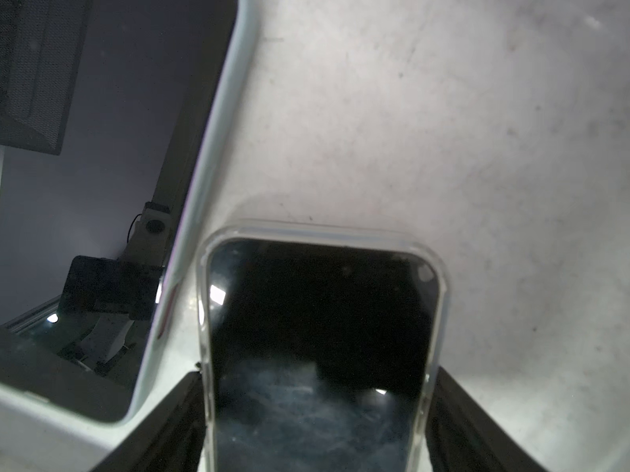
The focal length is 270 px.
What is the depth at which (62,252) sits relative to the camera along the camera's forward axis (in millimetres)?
88

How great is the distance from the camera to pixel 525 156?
0.081 meters

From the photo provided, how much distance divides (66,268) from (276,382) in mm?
79

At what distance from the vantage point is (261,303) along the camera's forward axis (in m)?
0.079

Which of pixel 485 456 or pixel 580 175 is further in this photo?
pixel 580 175

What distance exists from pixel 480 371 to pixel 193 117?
0.127m

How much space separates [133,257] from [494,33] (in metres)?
0.125

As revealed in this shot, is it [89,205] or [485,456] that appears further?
[89,205]

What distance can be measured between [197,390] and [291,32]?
103 mm

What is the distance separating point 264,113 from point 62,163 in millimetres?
64

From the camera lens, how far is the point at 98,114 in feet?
0.252

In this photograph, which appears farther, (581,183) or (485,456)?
(581,183)

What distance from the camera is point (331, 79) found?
7.6cm

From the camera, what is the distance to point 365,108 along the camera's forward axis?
78 millimetres

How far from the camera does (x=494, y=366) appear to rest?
9.9cm

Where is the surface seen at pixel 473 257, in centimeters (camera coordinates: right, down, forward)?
(5.2, 0.6, 8.9)

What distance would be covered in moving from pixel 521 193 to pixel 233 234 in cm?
8.9

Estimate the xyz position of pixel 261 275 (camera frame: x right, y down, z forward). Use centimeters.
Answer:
(-1.6, 1.1, 7.8)

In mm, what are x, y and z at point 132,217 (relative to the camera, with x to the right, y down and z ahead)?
(-59, -6, 85)

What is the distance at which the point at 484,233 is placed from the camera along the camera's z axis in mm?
87

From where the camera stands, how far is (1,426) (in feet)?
0.358
